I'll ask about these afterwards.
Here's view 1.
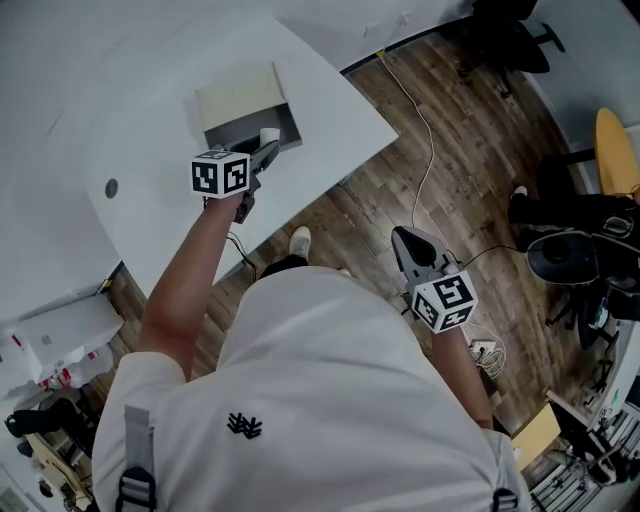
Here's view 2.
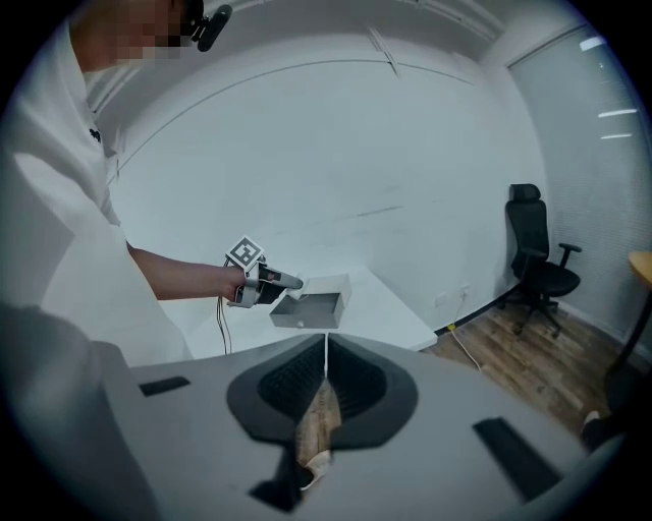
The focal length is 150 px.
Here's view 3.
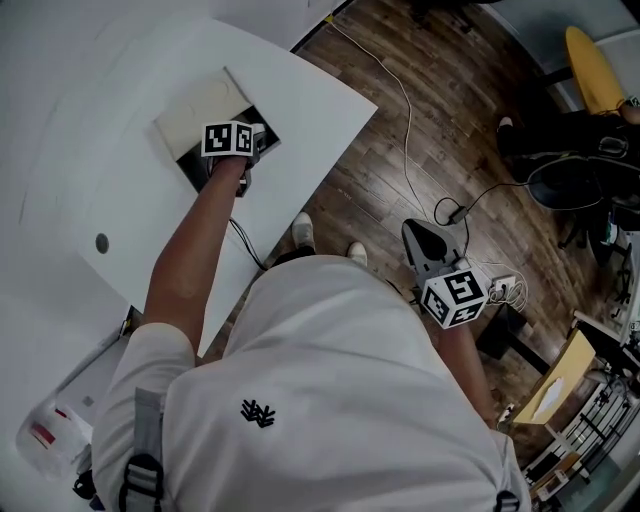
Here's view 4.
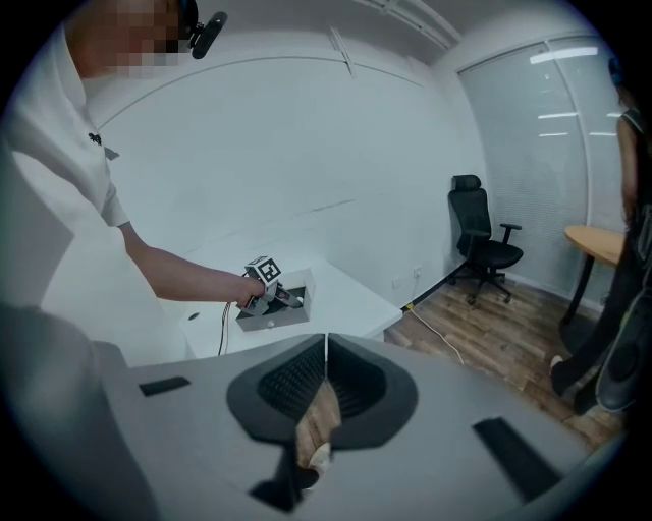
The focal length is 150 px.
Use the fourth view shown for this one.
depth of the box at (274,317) 16.8 inches
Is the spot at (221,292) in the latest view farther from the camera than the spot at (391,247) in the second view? No
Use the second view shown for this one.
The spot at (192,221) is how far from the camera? 29.3 inches
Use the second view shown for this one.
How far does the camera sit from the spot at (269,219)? 30.3 inches
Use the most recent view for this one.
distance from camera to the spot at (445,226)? 48.4 inches
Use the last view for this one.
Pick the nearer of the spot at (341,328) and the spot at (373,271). The spot at (341,328)
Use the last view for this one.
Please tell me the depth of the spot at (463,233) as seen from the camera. 44.8 inches
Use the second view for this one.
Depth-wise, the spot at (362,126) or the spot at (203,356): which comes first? The spot at (203,356)
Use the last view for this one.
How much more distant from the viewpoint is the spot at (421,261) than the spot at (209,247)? 21.2 inches
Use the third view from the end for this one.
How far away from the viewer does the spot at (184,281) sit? 9.7 inches
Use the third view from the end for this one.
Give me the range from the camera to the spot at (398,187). 30.0 inches
